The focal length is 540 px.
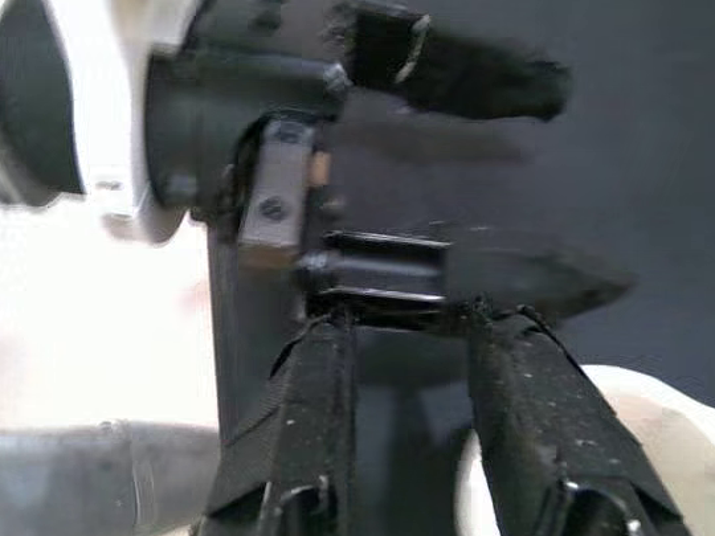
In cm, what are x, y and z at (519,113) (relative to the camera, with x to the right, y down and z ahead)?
(4.9, -4.7, 16.0)

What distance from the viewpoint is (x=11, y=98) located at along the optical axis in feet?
0.325

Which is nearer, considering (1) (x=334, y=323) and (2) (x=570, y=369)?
(2) (x=570, y=369)

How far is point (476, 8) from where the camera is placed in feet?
0.738

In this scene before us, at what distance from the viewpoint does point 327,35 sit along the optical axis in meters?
0.106

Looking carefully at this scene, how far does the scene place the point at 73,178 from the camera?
0.109m

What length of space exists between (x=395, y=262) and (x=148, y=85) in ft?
0.185

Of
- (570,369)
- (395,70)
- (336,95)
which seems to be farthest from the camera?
(395,70)

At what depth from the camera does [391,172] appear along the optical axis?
7.29 inches

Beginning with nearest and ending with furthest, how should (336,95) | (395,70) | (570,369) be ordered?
(570,369) < (336,95) < (395,70)

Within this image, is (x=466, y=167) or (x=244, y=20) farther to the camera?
(x=466, y=167)

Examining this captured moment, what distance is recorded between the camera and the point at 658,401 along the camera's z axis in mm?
139

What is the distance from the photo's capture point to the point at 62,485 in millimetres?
311

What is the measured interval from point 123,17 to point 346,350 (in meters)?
0.066

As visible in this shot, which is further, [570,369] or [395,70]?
[395,70]

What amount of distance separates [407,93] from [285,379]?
0.104 m

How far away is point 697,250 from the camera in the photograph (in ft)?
0.567

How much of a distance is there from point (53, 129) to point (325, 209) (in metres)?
0.053

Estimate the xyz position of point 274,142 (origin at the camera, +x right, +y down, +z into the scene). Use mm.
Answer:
(-16, -24, 103)

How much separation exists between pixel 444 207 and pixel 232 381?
0.088 metres

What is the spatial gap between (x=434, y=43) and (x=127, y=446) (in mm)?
344

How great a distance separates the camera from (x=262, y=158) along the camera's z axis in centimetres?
10.2

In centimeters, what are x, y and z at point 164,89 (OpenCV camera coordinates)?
(-3.5, -3.2, 9.7)
